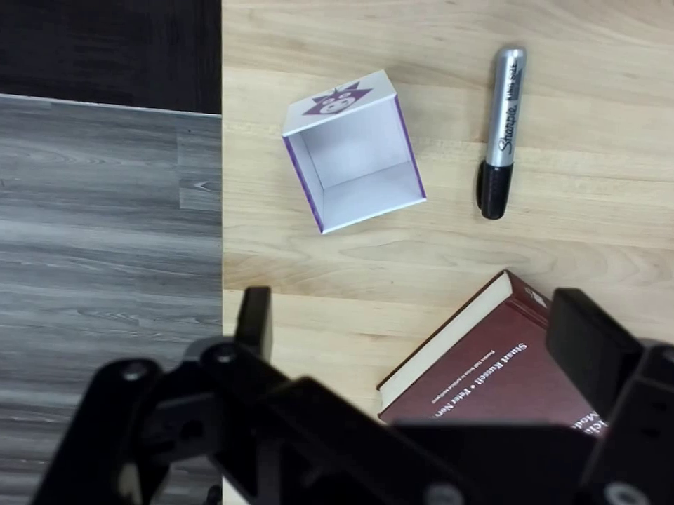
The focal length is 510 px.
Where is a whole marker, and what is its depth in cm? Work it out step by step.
Location: (503, 119)
Edges: (487, 218), (513, 46)
Span in the image = sqrt((513 - 487)^2 + (218 - 46)^2) = 174 px
Real span ≈ 13.9 cm
Distance from the camera = focal length * real span / span in the image = 510 * 13.9 / 174 = 40.7 cm
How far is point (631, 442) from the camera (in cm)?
8.2
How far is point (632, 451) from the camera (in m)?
0.079
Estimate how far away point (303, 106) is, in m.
0.393
